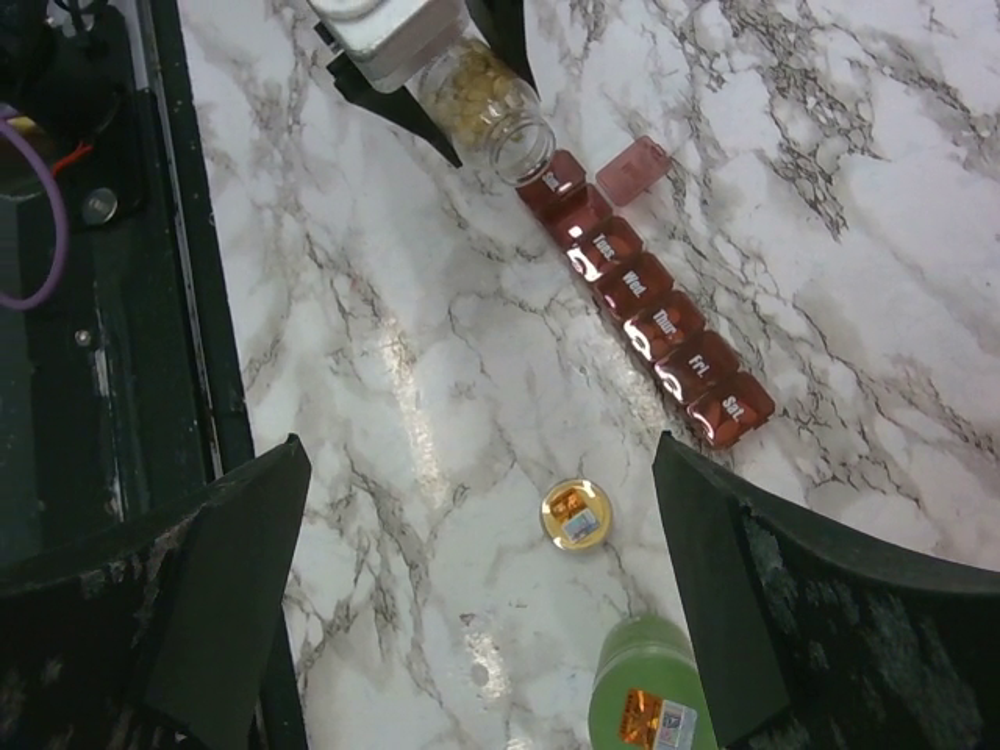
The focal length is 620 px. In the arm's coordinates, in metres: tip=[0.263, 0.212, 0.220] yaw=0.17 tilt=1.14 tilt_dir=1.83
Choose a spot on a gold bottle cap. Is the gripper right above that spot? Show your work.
Gold bottle cap: at (574, 507)
Spot straight below the gripper: (556, 506)
Offset right in the picture ≈ 0.009 m
Offset up in the picture ≈ -0.002 m
Picture right, in the arm's axes = (cos(yaw), sin(yaw)) = (cos(0.17), sin(0.17)) = (0.986, 0.169)
Picture up, in the arm's axes = (-sin(yaw), cos(yaw)) = (-0.169, 0.986)
Move = offset right × picture right + offset up × picture up = 0.009 × (0.986, 0.169) + (-0.002) × (-0.169, 0.986) = (0.009, 0.000) m
New position = tip + move = (0.263, 0.212) + (0.009, 0.000) = (0.272, 0.212) m
Length of the move = √(0.009² + 0.000²) = 0.009 m
Lined up (within 0.02 m)? 0.009 < 0.02, so yes
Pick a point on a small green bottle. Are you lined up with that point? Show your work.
Small green bottle: at (647, 702)
Spot straight below the gripper: (556, 506)
Offset right in the picture ≈ 0.040 m
Offset up in the picture ≈ -0.076 m
Picture right, in the arm's axes = (cos(yaw), sin(yaw)) = (cos(0.17), sin(0.17)) = (0.986, 0.169)
Picture up, in the arm's axes = (-sin(yaw), cos(yaw)) = (-0.169, 0.986)
Move = offset right × picture right + offset up × picture up = 0.040 × (0.986, 0.169) + (-0.076) × (-0.169, 0.986) = (0.052, -0.068) m
New position = tip + move = (0.263, 0.212) + (0.052, -0.068) = (0.315, 0.144) m
Length of the move = √(0.052² + (-0.068)²) = 0.086 m
Lined up (within 0.02 m)? 0.086 ≥ 0.02, so no
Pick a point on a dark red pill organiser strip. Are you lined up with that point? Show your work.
Dark red pill organiser strip: at (724, 402)
Spot straight below the gripper: (556, 506)
Offset right in the picture ≈ 0.090 m
Offset up in the picture ≈ 0.051 m
Picture right, in the arm's axes = (cos(yaw), sin(yaw)) = (cos(0.17), sin(0.17)) = (0.986, 0.169)
Picture up, in the arm's axes = (-sin(yaw), cos(yaw)) = (-0.169, 0.986)
Move = offset right × picture right + offset up × picture up = 0.090 × (0.986, 0.169) + 0.051 × (-0.169, 0.986) = (0.080, 0.065) m
New position = tip + move = (0.263, 0.212) + (0.080, 0.065) = (0.343, 0.277) m
Length of the move = √(0.080² + 0.065²) = 0.103 m
Lined up (within 0.02 m)? 0.103 ≥ 0.02, so no
